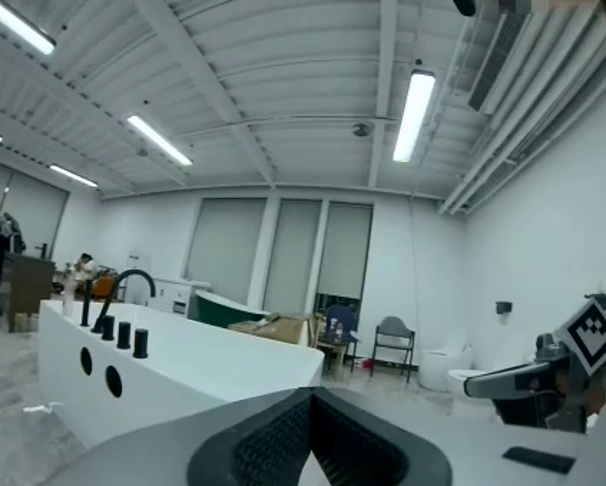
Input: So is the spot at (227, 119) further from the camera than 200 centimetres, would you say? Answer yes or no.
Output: Yes
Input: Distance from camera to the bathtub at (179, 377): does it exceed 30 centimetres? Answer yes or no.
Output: Yes
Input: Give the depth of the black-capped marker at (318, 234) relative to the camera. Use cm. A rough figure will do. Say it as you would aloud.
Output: Not in view
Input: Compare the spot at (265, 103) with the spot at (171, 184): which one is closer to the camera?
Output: The spot at (265, 103)
